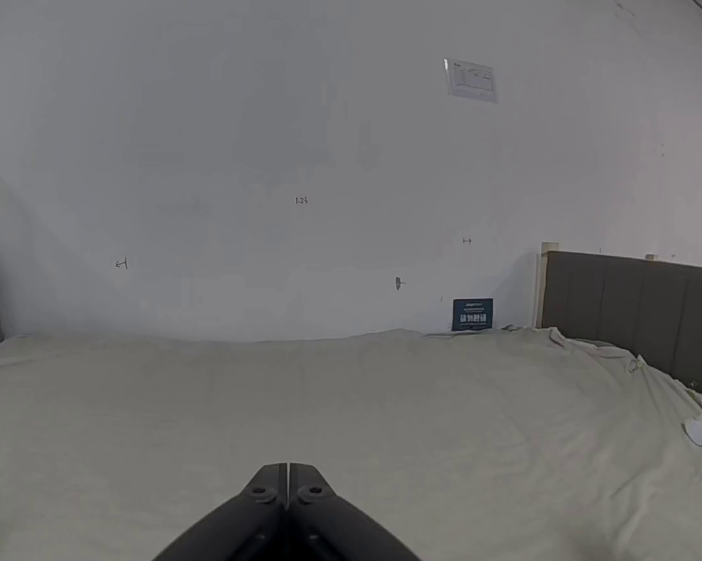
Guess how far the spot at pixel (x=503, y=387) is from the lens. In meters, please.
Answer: 0.762 m
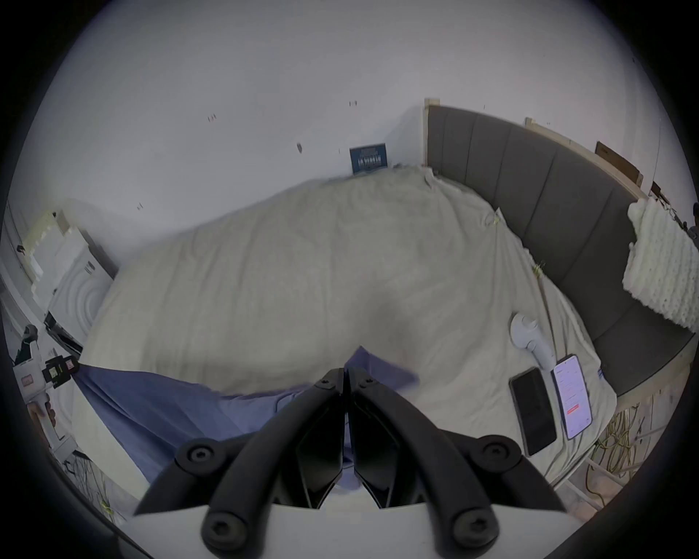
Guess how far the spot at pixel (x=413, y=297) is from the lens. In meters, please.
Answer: 0.402 m
